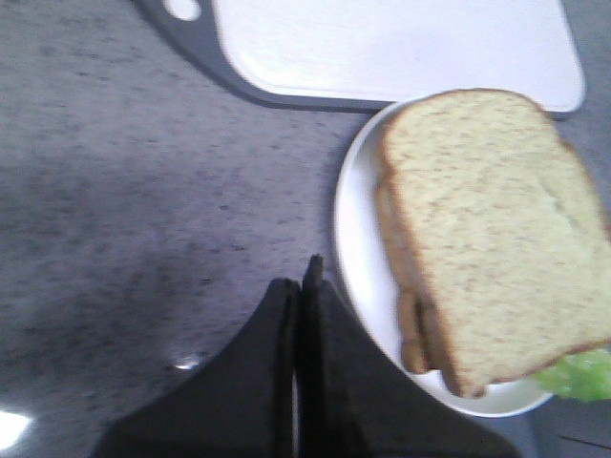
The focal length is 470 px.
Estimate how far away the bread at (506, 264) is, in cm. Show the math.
Real size ≈ 14.5 cm
Edges: (442, 93), (545, 365)
Apparent size = √((545 - 442)² + (365 - 93)²) = 291 px
Distance from the camera = focal length × real size / apparent size = 470 × 14.5 / 291 = 23.4 cm
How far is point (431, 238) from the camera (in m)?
0.23
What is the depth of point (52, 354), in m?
0.19
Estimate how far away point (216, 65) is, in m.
0.24
